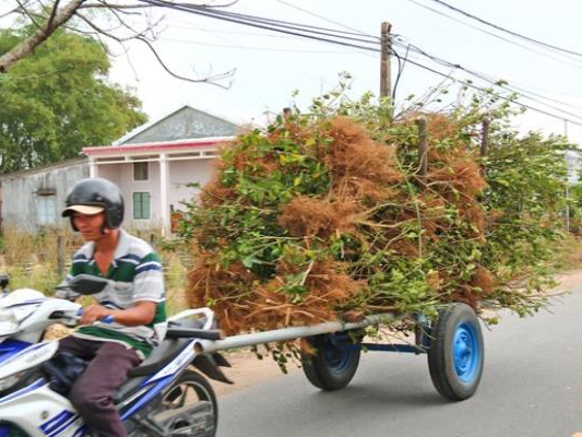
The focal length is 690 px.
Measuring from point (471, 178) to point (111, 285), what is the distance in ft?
9.36

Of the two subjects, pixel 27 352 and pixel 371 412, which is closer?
pixel 27 352

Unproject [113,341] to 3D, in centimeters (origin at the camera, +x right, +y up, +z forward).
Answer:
(-88, -61, 344)

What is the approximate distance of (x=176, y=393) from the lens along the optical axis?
3885mm

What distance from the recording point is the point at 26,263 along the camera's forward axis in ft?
42.1

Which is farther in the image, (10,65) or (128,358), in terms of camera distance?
(10,65)

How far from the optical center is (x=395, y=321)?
4719 millimetres

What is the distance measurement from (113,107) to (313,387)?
98.2 feet

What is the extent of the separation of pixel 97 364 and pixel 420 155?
2.92m

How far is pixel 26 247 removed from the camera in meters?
14.4

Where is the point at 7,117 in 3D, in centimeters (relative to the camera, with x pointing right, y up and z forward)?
(-1277, 454, 3147)

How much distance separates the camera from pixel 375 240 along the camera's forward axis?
4722mm

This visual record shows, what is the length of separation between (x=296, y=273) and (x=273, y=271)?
0.41 meters

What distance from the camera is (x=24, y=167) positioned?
35.3m

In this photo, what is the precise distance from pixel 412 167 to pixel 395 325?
1177 mm

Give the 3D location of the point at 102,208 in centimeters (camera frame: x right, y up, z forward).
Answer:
(-89, 5, 329)

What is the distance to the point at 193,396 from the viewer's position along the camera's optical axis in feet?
13.0

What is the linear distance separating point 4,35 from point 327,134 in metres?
29.9

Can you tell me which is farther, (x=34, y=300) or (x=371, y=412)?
(x=371, y=412)

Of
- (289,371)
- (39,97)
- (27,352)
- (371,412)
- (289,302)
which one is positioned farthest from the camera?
(39,97)

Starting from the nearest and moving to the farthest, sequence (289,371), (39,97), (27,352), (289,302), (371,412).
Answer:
(27,352)
(289,302)
(371,412)
(289,371)
(39,97)

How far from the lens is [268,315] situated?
4305mm

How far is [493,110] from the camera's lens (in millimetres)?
5806
